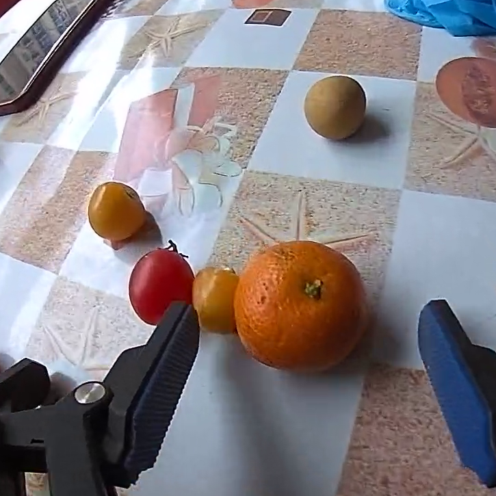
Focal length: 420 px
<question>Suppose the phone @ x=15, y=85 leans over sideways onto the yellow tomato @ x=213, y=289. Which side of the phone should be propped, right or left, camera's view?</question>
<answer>right</answer>
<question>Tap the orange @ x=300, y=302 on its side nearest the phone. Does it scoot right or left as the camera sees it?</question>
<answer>right</answer>
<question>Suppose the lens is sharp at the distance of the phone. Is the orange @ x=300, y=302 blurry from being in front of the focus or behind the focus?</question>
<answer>in front of the focus</answer>
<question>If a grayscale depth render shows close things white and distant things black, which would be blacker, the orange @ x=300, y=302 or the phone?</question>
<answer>the phone</answer>
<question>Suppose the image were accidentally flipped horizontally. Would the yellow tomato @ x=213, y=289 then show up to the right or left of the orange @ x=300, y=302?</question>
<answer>right</answer>
